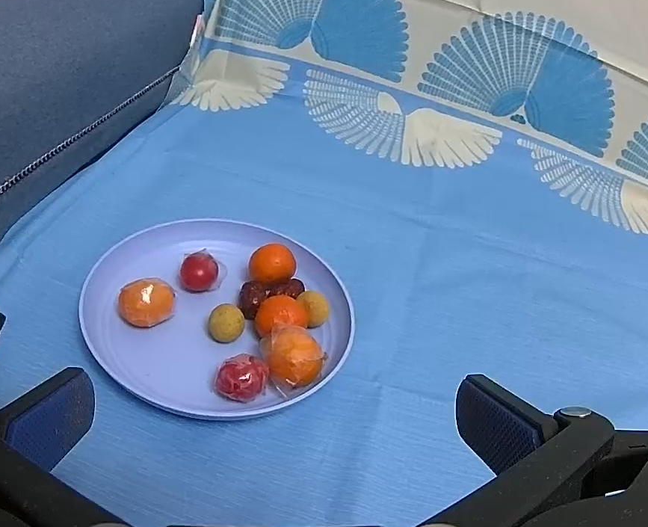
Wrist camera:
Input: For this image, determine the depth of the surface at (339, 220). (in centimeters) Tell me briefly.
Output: 53.7 cm or so.
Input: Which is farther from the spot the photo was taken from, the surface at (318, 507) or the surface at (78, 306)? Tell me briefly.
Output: The surface at (78, 306) is the farther one.
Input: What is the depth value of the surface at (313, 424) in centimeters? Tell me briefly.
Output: Somewhere near 35.2 cm.
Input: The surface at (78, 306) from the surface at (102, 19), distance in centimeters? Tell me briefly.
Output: Around 33.0 cm.
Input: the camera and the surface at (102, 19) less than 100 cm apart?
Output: Yes
